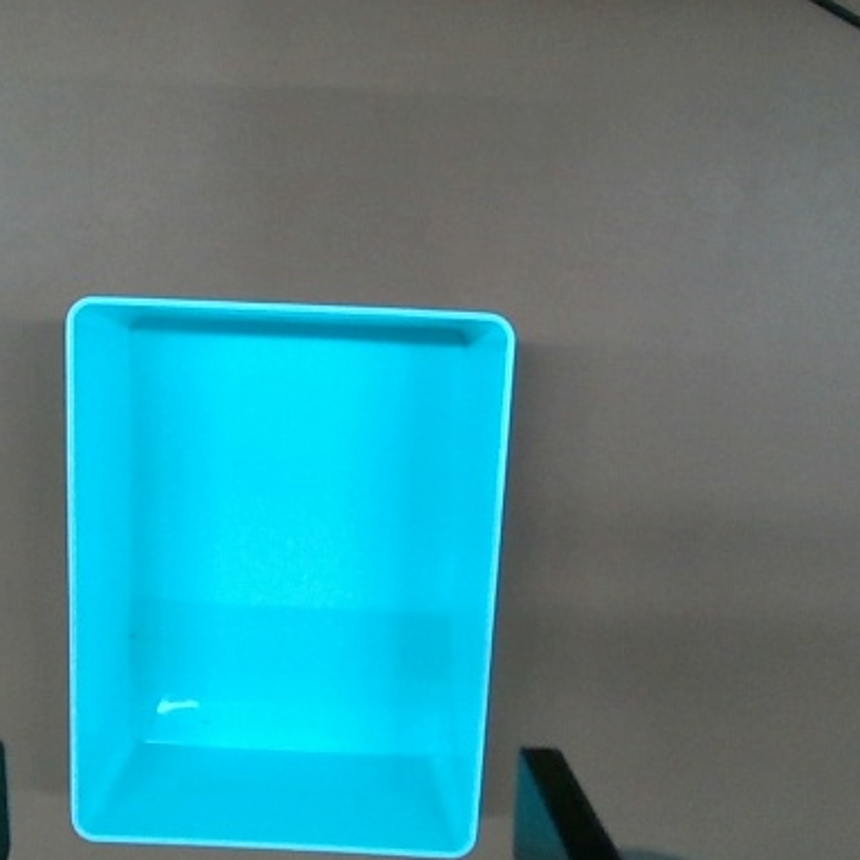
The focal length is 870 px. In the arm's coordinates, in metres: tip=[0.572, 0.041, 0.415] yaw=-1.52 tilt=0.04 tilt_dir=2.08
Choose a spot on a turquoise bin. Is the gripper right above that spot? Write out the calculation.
Turquoise bin: at (288, 468)
Spot straight below the gripper: (325, 461)
Offset right in the picture ≈ -0.024 m
Offset up in the picture ≈ -0.005 m
Picture right, in the arm's axes = (cos(yaw), sin(yaw)) = (cos(-1.52), sin(-1.52)) = (0.051, -0.999)
Picture up, in the arm's axes = (-sin(yaw), cos(yaw)) = (0.999, 0.051)
Move = offset right × picture right + offset up × picture up = -0.024 × (0.051, -0.999) + (-0.005) × (0.999, 0.051) = (-0.006, 0.024) m
Goal = tip + move = (0.572, 0.041) + (-0.006, 0.024) = (0.566, 0.065) m
Distance to move = √((-0.006)² + 0.024²) = 0.025 m
Lined up (within 0.02 m)? 0.025 ≥ 0.02, so no
